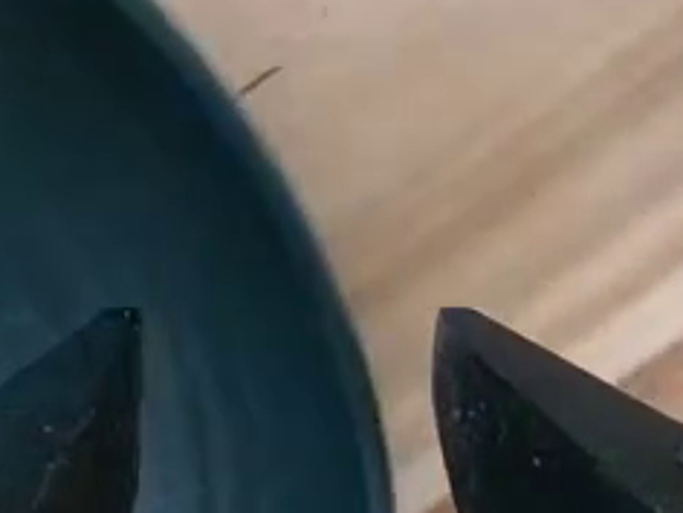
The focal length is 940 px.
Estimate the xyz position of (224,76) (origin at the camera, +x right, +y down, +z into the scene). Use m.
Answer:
(-0.017, -0.025, 0.130)

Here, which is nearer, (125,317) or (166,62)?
(125,317)

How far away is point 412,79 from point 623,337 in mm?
54

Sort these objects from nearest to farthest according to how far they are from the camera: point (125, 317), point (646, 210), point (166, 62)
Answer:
point (125, 317)
point (166, 62)
point (646, 210)

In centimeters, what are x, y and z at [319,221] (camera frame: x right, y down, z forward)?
(-0.4, -0.5, 13.8)

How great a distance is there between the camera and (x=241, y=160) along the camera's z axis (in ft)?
0.407

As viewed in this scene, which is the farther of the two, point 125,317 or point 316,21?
point 316,21

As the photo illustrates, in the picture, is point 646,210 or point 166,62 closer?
point 166,62

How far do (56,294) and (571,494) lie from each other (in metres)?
0.076

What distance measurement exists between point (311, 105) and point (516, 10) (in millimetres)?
33

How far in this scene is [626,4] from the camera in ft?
0.463

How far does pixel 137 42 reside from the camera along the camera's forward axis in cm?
11.9

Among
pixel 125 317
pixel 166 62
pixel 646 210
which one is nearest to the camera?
pixel 125 317

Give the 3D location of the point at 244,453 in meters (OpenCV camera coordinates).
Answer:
(-0.014, 0.027, 0.133)

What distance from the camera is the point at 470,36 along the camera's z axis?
5.39 inches

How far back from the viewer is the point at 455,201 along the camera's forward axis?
14.2cm

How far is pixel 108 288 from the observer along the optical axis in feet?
0.416

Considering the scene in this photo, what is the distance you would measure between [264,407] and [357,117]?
43 mm

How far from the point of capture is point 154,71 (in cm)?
12.0

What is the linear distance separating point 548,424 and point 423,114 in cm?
6.7

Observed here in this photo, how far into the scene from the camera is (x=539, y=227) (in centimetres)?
14.6

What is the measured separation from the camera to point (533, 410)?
8.3cm
